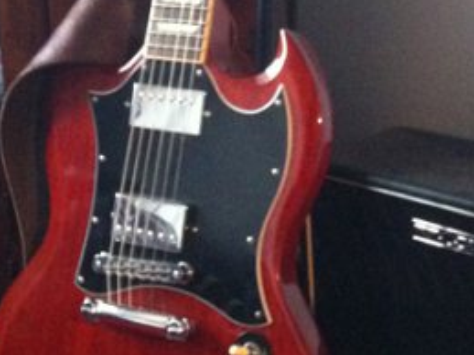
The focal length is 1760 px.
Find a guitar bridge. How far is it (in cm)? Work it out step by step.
Pixel: (138, 319)
Edge pixels: (83, 306), (191, 332)
Span in the image = √((191 − 83)² + (332 − 306)²) = 111 px
Physical span ≈ 9.4 cm
Depth = focal length × physical span / span in the image = 1760 × 9.4 / 111 = 149.0 cm
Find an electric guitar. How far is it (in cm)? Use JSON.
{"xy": [189, 160], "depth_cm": 150.7}
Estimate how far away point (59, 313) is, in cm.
153.9
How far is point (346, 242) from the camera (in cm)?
172.7
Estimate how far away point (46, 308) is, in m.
1.545
